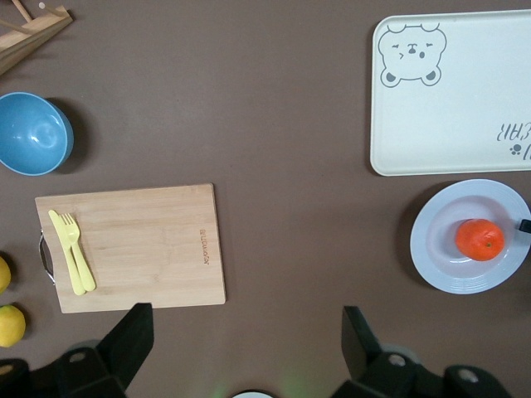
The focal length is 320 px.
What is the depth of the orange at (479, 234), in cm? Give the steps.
Actual span: about 7.4 cm
Edges: (479, 219), (479, 260)
Apparent span = 260 - 219 = 41 px
Distance = focal length * actual span / apparent span = 320 * 7.4 / 41 = 57.8 cm
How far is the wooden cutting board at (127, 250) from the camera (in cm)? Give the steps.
Actual span: about 32.6 cm
Edges: (50, 256), (218, 243)
Apparent span = sqrt((218 - 50)^2 + (256 - 243)^2) = 169 px
Distance = focal length * actual span / apparent span = 320 * 32.6 / 169 = 61.7 cm
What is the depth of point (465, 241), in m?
0.57
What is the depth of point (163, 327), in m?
0.66
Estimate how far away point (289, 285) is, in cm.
63.8
